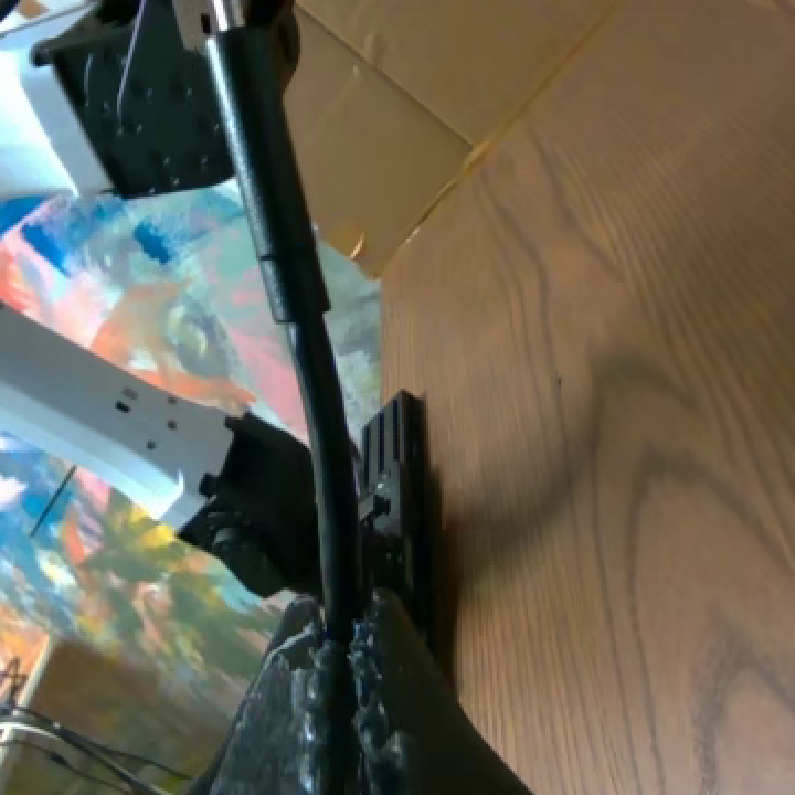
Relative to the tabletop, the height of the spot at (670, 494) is 0 mm.
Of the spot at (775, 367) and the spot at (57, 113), the spot at (57, 113) is higher.
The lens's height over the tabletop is 267 mm.
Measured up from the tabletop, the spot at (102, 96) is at 309 mm.
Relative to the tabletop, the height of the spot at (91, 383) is 255 mm.
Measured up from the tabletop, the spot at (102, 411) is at 243 mm.
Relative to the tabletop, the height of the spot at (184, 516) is 171 mm.
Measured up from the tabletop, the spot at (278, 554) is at 114 mm.
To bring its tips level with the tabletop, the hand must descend 221 mm.
